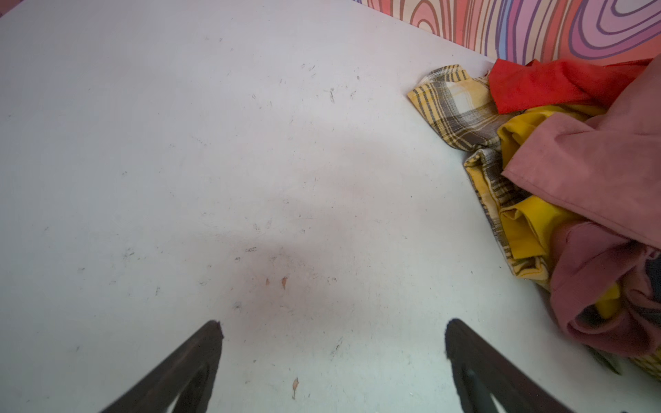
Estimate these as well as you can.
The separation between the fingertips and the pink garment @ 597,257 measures 0.268 m.
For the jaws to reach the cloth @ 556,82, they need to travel 0.256 m right, 0.085 m up and 0.225 m forward.
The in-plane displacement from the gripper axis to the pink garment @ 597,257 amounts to 0.243 m right and 0.048 m down.
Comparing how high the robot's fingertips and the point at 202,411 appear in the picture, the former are higher.
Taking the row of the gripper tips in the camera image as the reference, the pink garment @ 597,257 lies above it.
